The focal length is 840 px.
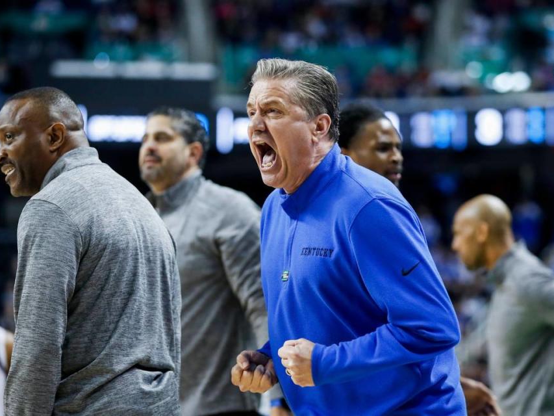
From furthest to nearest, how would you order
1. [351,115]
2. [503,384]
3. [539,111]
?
[539,111] → [503,384] → [351,115]

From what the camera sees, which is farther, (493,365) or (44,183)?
(493,365)

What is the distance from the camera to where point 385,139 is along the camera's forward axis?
344 cm

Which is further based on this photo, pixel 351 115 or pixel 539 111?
pixel 539 111

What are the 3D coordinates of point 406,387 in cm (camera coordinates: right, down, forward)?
(33, 46, 215)

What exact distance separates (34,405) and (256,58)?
515 inches

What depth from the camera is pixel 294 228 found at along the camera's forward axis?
2.37m

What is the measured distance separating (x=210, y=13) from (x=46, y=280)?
14.6m

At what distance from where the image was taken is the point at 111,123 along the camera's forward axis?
44.0 feet

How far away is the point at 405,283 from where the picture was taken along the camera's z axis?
2074 millimetres

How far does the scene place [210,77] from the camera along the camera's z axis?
1380 cm

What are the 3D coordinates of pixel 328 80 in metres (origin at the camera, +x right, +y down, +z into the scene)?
(0.15, -0.37, 2.40)

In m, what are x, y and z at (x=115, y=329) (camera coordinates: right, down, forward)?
(-0.44, 0.33, 2.30)

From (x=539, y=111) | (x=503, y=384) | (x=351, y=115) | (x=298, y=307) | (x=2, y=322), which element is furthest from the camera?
(x=539, y=111)

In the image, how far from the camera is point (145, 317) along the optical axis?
7.80ft

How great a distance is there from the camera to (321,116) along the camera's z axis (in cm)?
237

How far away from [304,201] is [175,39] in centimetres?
1323

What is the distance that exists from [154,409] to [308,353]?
55cm

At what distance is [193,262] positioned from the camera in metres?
3.58

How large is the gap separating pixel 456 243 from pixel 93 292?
2.75m

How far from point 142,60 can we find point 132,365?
12356 millimetres

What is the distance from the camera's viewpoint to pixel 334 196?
228 centimetres

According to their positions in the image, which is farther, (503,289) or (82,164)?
(503,289)
